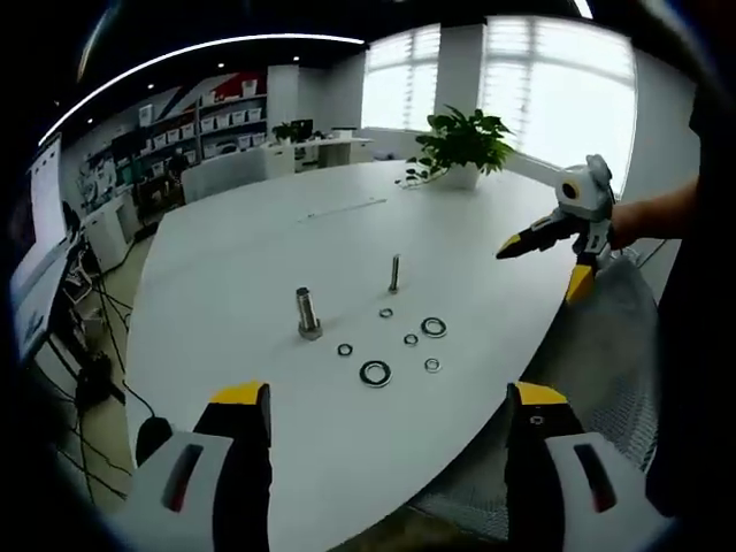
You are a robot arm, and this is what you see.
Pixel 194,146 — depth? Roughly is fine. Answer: I'd say 274 centimetres.
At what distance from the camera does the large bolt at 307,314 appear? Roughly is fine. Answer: Close to 28 centimetres.
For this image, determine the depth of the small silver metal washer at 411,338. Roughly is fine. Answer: I'd say 30 centimetres.
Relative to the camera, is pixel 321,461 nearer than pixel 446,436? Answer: Yep
